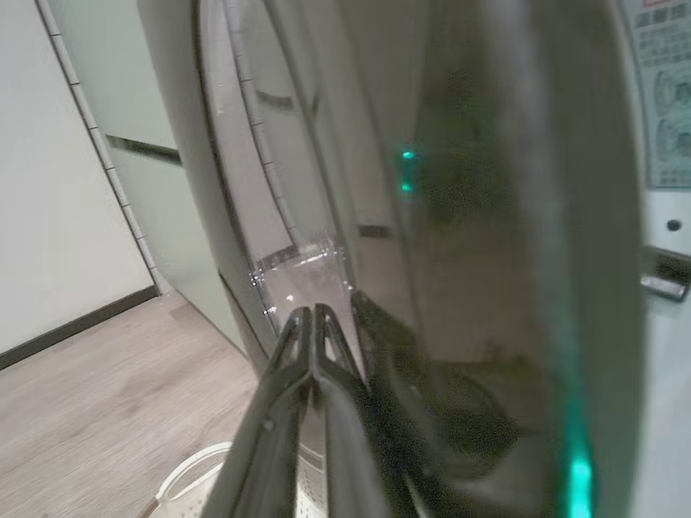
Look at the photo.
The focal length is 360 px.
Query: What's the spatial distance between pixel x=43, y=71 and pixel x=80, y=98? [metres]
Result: 0.087 metres
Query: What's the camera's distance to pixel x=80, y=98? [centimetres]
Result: 77.2 centimetres
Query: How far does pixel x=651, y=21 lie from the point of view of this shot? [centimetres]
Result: 13.0 centimetres
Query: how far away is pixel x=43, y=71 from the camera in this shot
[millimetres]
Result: 713 millimetres
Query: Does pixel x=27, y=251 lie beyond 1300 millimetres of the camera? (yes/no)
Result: No
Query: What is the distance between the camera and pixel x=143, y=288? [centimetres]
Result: 109.1 centimetres
